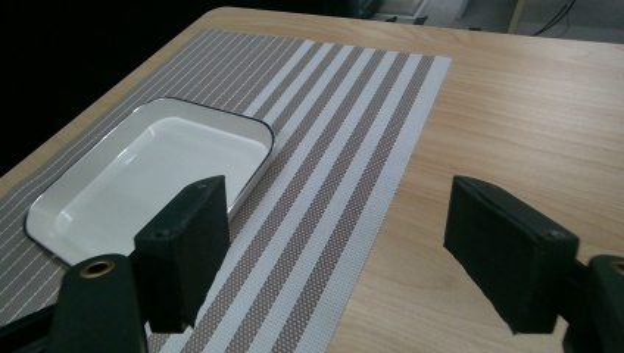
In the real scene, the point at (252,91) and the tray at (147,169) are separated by 12 centimeters, point to point.
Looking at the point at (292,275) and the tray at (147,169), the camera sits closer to the point at (292,275).
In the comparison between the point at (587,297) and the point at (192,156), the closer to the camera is the point at (587,297).
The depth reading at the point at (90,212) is 24 centimeters.
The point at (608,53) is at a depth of 25 centimeters.
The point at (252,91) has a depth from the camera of 30 centimeters.
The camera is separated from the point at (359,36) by 33 centimeters.
